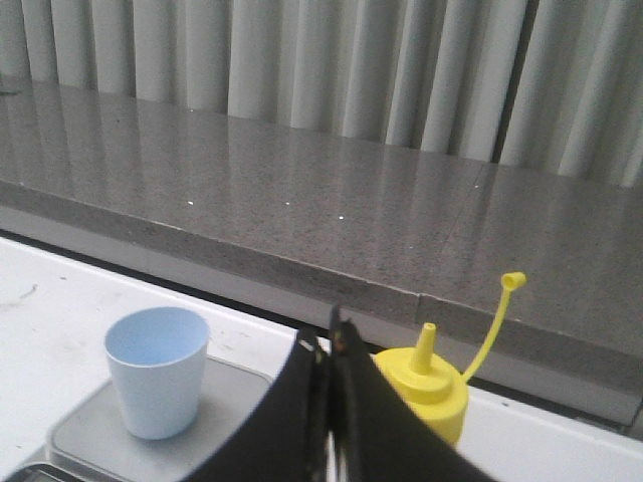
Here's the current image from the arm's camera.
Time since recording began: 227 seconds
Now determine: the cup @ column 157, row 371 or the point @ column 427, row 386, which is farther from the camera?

cup

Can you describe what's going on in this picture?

A pale cup stands on a flat grey piece, with a yellow spouted object off to the right. Dark gripper fingers reach in from the bottom, blurred by being close to the camera. Behind everything are a dark low partition and a pale, vertically ridged backdrop.

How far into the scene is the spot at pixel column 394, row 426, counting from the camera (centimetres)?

7.4

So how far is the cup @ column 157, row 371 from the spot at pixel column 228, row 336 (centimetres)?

23.8

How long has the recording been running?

The recording has been running for 227 seconds.

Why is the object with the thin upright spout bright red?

It isn't red; the object with the thin spout is yellow.

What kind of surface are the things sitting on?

A white tabletop

